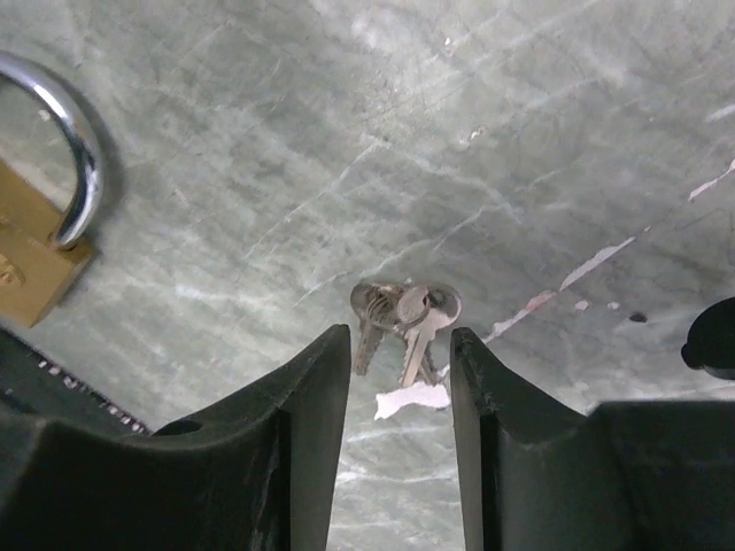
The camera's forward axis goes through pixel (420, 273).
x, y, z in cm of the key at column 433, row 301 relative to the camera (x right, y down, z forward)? 0.4, 0.9, 15.7
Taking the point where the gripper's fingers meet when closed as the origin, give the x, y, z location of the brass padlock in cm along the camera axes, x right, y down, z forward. -13.5, -2.7, 1.9
